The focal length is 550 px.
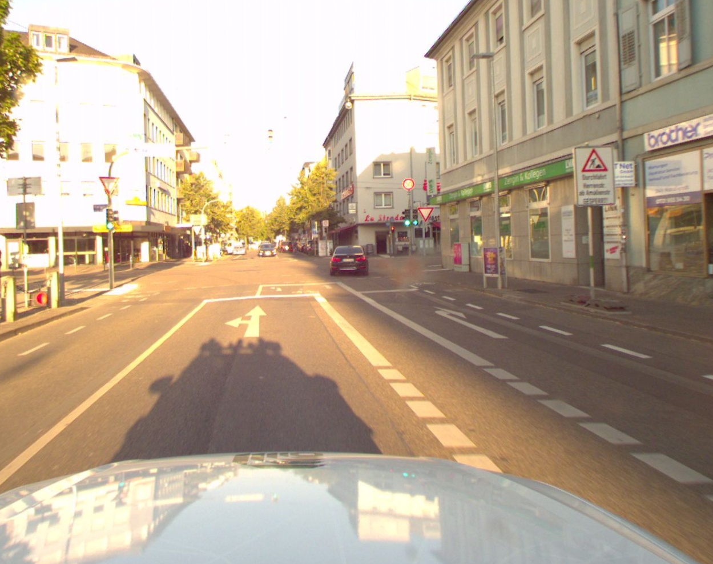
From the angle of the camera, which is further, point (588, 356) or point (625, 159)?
point (625, 159)

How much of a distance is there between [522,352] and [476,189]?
16.2 m

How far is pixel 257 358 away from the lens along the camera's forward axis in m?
7.28

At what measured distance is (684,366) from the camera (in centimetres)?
762

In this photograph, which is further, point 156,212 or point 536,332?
point 156,212

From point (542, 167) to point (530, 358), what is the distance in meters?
11.8

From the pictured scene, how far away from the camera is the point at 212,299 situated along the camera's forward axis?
1536 cm

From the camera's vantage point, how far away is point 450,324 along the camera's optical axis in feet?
36.0

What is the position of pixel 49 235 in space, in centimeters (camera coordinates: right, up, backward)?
(-2367, 342, -3920)

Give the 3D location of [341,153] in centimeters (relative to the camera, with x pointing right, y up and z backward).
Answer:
(-234, 1579, -6836)

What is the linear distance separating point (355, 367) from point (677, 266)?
33.8 feet

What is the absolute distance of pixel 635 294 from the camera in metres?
14.6

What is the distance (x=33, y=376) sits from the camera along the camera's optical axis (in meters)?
6.64

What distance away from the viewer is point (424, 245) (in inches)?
2146

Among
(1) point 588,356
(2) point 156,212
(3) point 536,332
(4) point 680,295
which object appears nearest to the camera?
(1) point 588,356

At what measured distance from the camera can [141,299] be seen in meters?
16.1

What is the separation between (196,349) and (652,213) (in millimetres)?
11724

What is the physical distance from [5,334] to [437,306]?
9801 millimetres

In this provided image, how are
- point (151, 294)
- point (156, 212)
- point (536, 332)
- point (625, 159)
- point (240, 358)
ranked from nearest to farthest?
1. point (240, 358)
2. point (536, 332)
3. point (625, 159)
4. point (151, 294)
5. point (156, 212)

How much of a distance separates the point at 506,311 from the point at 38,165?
127 ft

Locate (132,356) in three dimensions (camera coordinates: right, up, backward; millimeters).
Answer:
(-3266, -1063, -7690)

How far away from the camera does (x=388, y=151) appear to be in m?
57.0

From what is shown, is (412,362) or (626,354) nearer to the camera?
(412,362)
